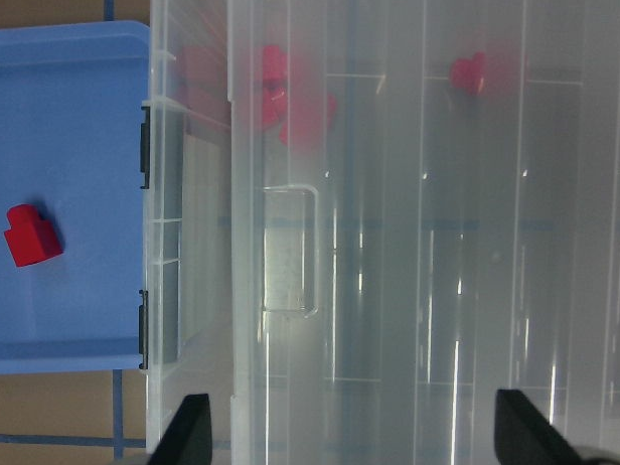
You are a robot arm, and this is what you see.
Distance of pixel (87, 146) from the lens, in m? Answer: About 0.479 metres
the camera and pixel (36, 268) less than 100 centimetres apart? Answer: Yes
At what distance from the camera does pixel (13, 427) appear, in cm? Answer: About 50.6 centimetres
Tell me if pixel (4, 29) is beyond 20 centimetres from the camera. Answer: Yes
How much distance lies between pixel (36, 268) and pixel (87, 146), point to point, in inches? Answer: About 5.5 inches
